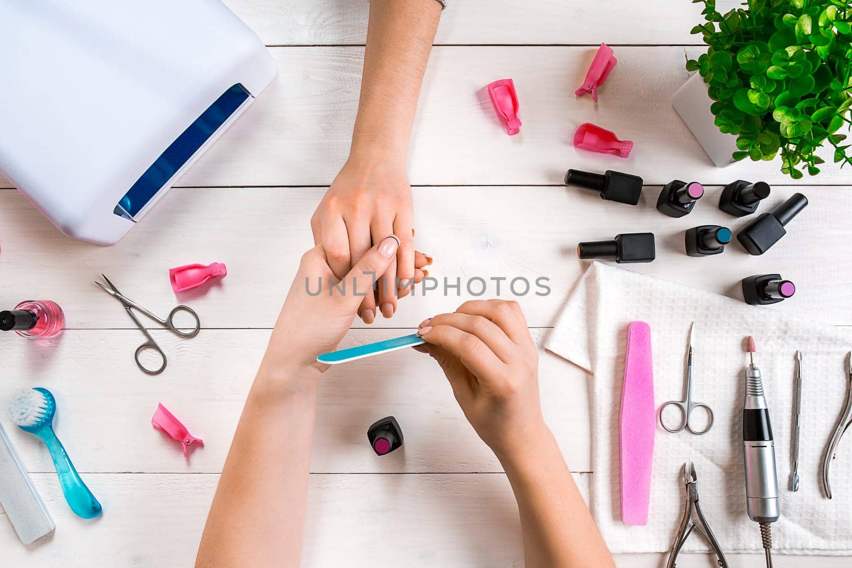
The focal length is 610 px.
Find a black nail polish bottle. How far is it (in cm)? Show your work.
Pixel: (621, 248)
Opposite edges: (577, 250), (654, 246)
Apparent size = sqrt((654 - 577)^2 + (250 - 246)^2) = 77 px
Actual size: about 7.0 cm
Distance from the camera = focal length * actual size / apparent size = 610 * 7.0 / 77 = 55.5 cm
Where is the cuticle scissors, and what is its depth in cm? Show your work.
Pixel: (688, 398)
Opposite edges: (687, 429), (693, 322)
Apparent size = sqrt((693 - 687)^2 + (429 - 322)^2) = 107 px
Actual size: about 9.8 cm
Distance from the camera = focal length * actual size / apparent size = 610 * 9.8 / 107 = 55.9 cm
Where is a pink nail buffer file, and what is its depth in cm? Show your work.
Pixel: (637, 426)
Opposite edges: (634, 523), (639, 322)
Apparent size = sqrt((639 - 634)^2 + (523 - 322)^2) = 201 px
Actual size: about 18.1 cm
Distance from the camera = focal length * actual size / apparent size = 610 * 18.1 / 201 = 54.9 cm
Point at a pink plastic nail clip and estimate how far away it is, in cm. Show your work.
Pixel: (600, 140)
Opposite edges: (574, 133), (631, 149)
Apparent size = sqrt((631 - 574)^2 + (149 - 133)^2) = 59 px
Actual size: about 5.6 cm
Distance from the camera = focal length * actual size / apparent size = 610 * 5.6 / 59 = 57.9 cm
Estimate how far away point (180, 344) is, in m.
0.57
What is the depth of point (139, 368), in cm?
57.3
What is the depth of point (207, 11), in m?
0.51
